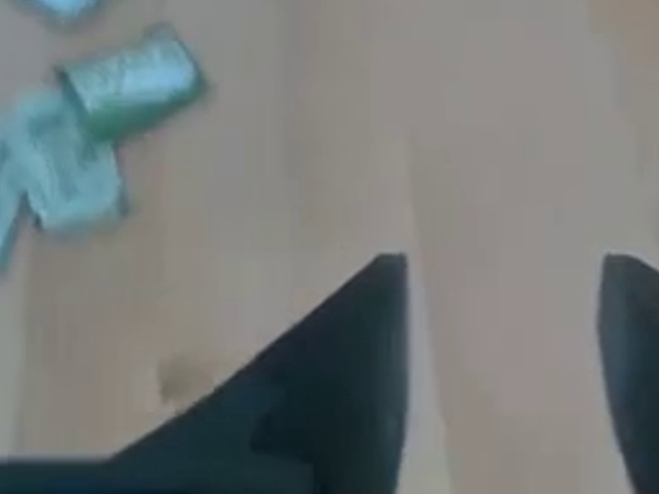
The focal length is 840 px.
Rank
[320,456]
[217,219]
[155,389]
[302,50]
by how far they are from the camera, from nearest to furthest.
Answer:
1. [320,456]
2. [155,389]
3. [217,219]
4. [302,50]

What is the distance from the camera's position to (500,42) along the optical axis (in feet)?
1.151

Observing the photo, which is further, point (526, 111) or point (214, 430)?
point (526, 111)

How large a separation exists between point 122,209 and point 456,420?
0.142 metres

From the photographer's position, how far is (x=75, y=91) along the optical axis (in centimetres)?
33.0

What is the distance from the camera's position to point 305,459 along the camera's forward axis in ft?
0.204

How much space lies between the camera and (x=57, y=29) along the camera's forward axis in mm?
346

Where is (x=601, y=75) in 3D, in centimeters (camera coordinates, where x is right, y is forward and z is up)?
(11.7, 34.5, 7.3)

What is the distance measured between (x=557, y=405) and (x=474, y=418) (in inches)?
1.17

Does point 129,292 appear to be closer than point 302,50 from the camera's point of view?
Yes

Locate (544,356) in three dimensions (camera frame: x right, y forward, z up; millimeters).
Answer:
(77, 296, -39)

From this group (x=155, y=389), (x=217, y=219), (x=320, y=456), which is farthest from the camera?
(x=217, y=219)

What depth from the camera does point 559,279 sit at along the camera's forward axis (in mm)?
308

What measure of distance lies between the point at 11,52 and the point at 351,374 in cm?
30.9

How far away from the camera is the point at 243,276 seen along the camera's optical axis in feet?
1.006

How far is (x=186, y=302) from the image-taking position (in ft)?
0.993

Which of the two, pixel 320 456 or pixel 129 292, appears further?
pixel 129 292

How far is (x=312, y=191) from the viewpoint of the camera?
1.053 feet

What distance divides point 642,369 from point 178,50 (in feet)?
0.942

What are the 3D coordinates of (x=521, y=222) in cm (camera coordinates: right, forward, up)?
(7.4, 31.7, 0.9)

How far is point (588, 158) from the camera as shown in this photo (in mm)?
329

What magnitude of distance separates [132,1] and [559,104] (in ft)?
0.606

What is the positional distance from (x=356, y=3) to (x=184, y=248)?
0.132 m
